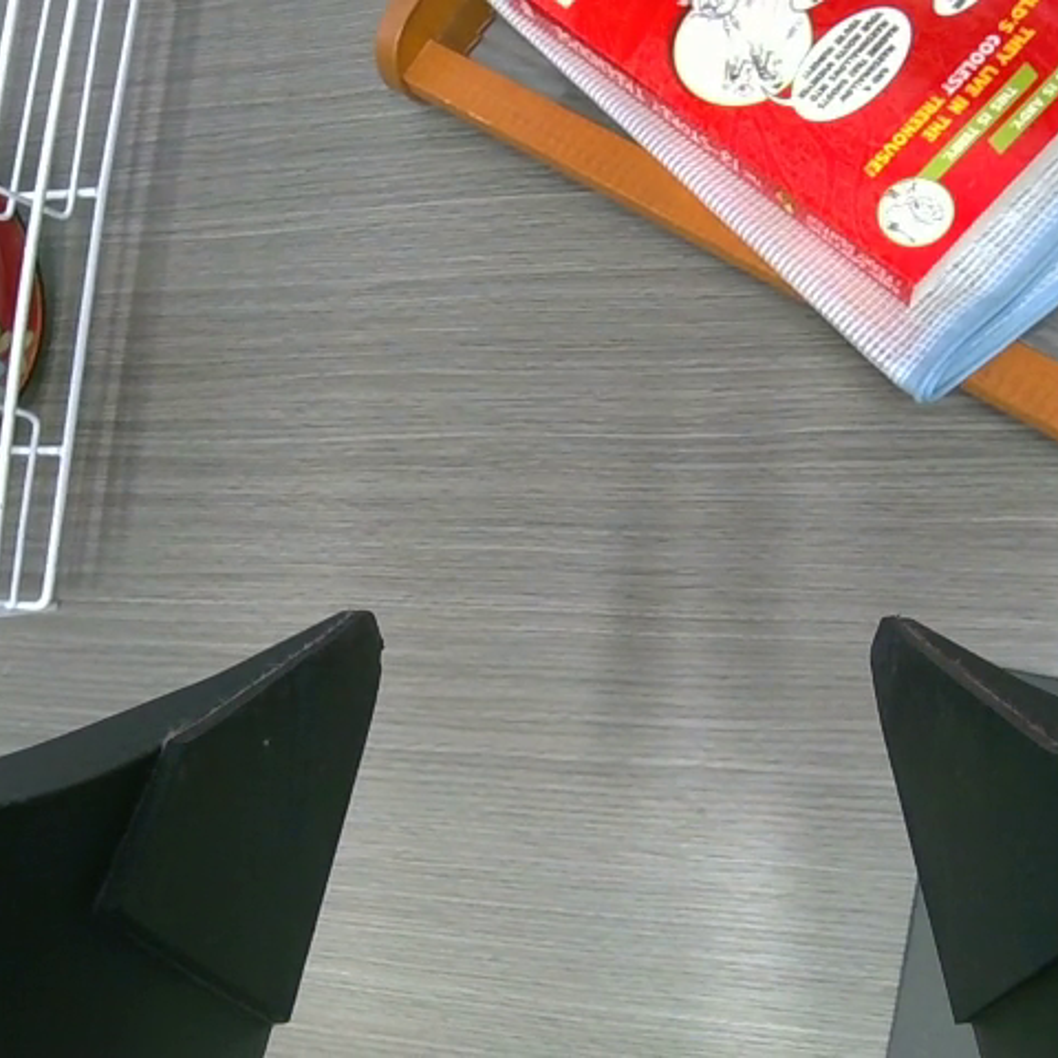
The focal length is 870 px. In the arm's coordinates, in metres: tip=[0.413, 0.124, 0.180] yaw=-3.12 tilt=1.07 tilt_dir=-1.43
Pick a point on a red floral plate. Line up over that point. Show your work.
Red floral plate: pixel (3, 241)
Going straight down, the gripper lands at: (719, 660)
Offset right in the image: about -0.296 m
Offset up in the image: about 0.170 m
Image right, in the arm's axes = (cos(yaw), sin(yaw)) = (cos(-3.12), sin(-3.12)) = (-1.000, -0.022)
Image up, in the arm's axes = (-sin(yaw), cos(yaw)) = (0.022, -1.000)
Move = offset right * image right + offset up * image up = -0.296 * (-1.000, -0.022) + 0.170 * (0.022, -1.000) = (0.300, -0.163) m
New position = tip + move = (0.413, 0.124) + (0.300, -0.163) = (0.713, -0.039) m
Distance to move = sqrt(0.300^2 + (-0.163)^2) = 0.341 m
Lined up to begin with (within 0.02 m)? 0.341 >= 0.02, so no
